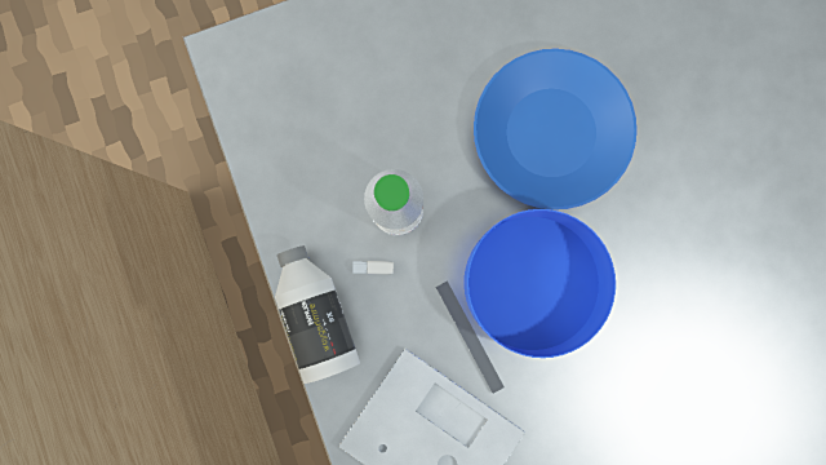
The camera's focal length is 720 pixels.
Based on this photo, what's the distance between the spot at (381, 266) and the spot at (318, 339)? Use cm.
about 10.3 cm
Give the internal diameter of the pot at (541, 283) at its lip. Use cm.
about 14.0 cm
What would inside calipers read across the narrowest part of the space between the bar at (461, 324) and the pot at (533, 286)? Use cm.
about 0.6 cm
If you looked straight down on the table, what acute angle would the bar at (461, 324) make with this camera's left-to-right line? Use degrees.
about 62 degrees
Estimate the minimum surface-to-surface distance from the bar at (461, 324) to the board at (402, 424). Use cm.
about 1.3 cm
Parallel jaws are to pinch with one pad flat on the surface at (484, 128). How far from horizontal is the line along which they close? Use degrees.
about 55 degrees
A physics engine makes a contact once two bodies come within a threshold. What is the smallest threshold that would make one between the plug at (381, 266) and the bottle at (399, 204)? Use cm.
about 2.8 cm
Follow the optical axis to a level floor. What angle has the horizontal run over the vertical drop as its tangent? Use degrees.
about 4 degrees
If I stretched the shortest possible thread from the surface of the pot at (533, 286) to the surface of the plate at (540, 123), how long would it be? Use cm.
about 0.6 cm
